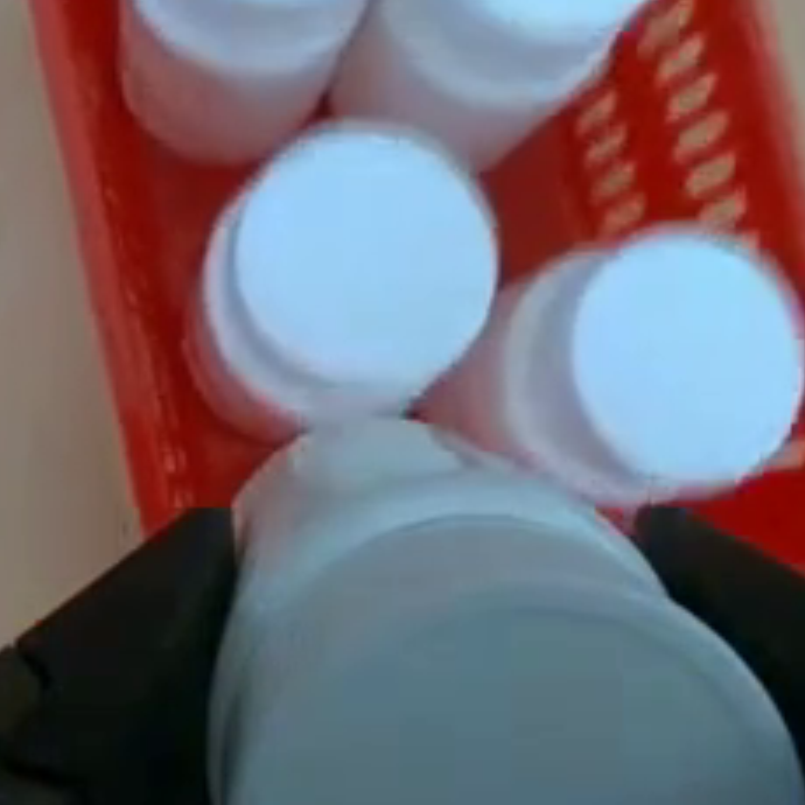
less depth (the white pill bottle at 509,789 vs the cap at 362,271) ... The white pill bottle.
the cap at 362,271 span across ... 4 centimeters.
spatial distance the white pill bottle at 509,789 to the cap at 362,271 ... 9 centimeters.
